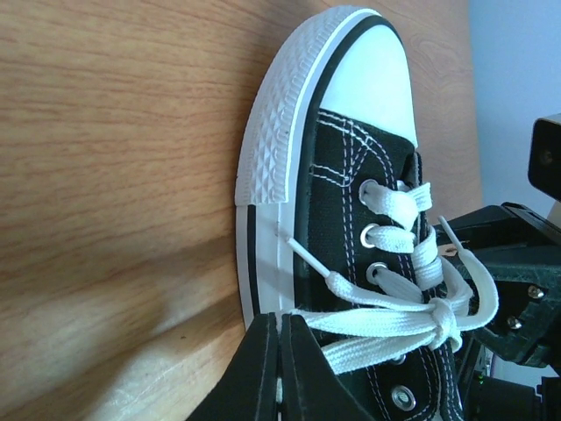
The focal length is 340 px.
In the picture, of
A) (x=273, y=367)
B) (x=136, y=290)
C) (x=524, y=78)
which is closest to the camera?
(x=273, y=367)

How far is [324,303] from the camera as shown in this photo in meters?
0.114

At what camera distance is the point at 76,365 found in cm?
8.1

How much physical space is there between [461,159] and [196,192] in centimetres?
43.5

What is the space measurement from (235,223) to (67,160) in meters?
0.057

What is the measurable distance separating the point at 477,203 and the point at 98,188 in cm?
56.3

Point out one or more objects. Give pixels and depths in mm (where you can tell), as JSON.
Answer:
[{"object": "knot", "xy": [443, 314], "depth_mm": 114}, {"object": "white laces", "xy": [386, 323]}]

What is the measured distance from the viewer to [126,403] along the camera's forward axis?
0.090m

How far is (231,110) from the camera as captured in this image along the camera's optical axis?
0.124 metres

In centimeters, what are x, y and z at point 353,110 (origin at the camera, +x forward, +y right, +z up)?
(11.9, 2.6, 3.5)

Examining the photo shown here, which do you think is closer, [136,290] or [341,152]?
[136,290]

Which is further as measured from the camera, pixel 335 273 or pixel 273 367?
pixel 335 273

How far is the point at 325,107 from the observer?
0.373 feet

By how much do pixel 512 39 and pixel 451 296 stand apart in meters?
0.587

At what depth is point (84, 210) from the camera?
0.275 feet

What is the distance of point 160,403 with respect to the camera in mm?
98

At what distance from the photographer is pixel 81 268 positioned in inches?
3.25

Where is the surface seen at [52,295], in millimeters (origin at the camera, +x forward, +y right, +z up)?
(77, -51, -19)
